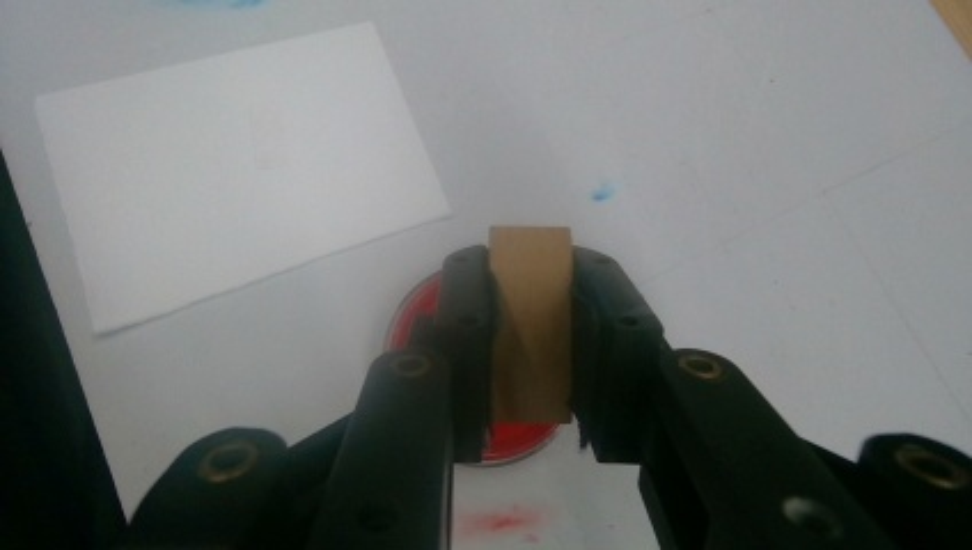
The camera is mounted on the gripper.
> Exceeds 6 cm in width: the paper? Answer yes or no.
yes
> Estimate the distance that separates the paper at (239,161) and the small tan wooden block at (528,301). Use centimeters.
approximately 17.1 cm
> How much distance separates the camera from the paper (centimeters)?
approximately 21.1 cm
